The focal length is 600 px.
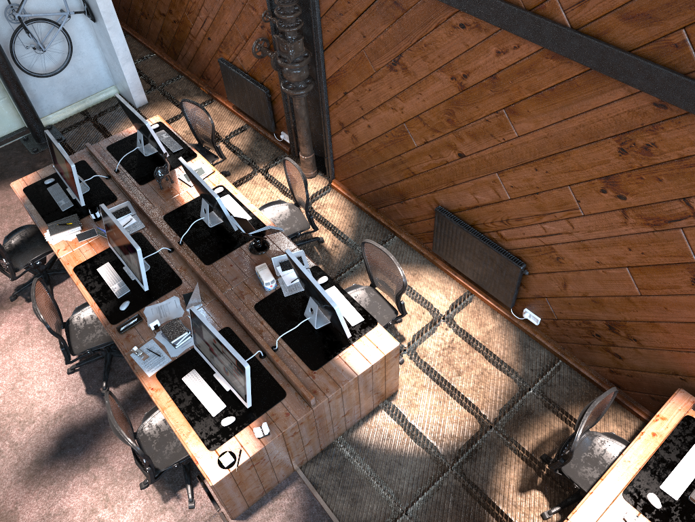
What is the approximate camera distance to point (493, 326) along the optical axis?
18.7 feet

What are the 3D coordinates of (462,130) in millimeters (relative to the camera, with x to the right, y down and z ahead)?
(930, -1056, 4867)

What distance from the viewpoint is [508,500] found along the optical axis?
4661mm

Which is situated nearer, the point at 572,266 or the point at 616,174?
the point at 616,174

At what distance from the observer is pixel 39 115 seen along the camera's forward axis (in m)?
8.03

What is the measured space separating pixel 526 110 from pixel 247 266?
105 inches

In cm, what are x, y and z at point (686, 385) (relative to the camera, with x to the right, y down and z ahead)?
(253, 93, 449)

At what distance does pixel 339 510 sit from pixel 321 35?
417 centimetres

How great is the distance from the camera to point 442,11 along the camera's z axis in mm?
4344

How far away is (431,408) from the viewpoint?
17.0 feet

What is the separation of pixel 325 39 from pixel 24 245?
3.62 m

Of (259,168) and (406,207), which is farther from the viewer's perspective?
(259,168)

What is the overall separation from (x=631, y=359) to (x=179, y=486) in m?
3.77

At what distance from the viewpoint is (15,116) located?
7979mm

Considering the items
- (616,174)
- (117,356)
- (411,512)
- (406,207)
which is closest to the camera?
(616,174)

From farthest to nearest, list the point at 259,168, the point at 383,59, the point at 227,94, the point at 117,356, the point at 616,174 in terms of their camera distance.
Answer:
the point at 227,94
the point at 259,168
the point at 117,356
the point at 383,59
the point at 616,174

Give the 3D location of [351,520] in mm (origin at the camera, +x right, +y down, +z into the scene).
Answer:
(29, 1994, 4623)

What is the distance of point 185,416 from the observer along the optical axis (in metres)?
4.44

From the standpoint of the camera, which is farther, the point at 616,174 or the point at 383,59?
the point at 383,59

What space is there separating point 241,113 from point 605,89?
17.4ft

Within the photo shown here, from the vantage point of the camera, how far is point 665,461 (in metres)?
4.05

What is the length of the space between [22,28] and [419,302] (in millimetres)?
5664

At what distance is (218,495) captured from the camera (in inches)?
170
